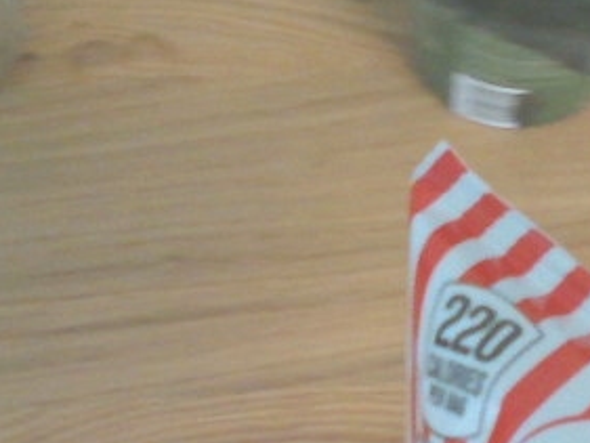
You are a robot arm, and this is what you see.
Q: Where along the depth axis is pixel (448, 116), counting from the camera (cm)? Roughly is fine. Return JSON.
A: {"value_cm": 38}
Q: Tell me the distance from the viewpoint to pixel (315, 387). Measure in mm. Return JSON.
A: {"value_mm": 353}
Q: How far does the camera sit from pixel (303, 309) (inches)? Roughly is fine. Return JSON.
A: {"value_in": 14}
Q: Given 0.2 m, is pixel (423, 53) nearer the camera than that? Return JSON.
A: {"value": false}
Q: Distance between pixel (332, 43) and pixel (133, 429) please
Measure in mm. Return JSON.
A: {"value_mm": 129}
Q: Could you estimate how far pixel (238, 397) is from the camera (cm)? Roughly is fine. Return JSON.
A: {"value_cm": 35}
